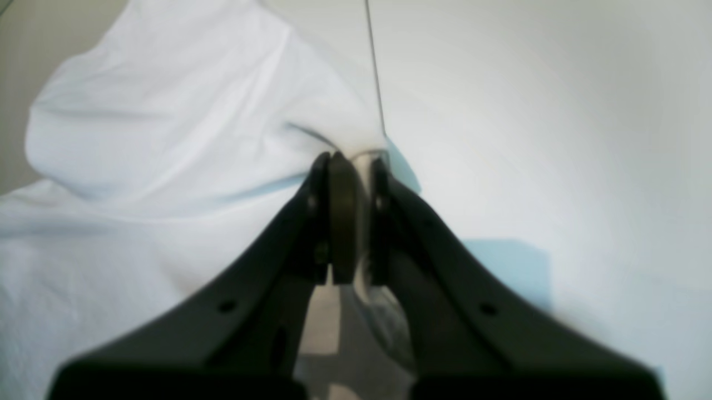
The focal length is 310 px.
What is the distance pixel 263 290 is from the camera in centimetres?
6.1

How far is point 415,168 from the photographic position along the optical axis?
0.142m

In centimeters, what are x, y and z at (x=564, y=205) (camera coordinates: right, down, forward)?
(8.3, 0.2, 12.1)

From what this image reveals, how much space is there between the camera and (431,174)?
0.457 ft

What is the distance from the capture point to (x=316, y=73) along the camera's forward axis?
145mm

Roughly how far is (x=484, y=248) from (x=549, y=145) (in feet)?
0.164

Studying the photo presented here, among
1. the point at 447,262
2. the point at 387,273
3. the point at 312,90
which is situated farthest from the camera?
the point at 312,90

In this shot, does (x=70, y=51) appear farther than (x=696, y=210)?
Yes

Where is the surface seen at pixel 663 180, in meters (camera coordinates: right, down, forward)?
(0.114, -0.007, 0.111)

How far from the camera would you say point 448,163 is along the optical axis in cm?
13.7

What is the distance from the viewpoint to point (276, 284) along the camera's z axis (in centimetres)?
6.5

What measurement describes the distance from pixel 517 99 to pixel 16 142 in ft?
1.257

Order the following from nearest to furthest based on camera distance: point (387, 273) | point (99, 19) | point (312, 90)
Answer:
point (387, 273), point (312, 90), point (99, 19)

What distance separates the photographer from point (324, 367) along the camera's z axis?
137 millimetres

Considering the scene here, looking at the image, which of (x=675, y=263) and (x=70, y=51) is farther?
(x=70, y=51)

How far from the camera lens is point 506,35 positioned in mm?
132

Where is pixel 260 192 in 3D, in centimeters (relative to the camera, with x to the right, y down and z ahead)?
(-4.6, -0.4, 14.5)

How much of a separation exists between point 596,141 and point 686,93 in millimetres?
34

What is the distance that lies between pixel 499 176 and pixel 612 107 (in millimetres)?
48

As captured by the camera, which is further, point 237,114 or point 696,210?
point 237,114

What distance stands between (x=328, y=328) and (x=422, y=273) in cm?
8.2

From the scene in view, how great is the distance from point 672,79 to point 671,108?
0.011 m

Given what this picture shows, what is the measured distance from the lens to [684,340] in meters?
0.107
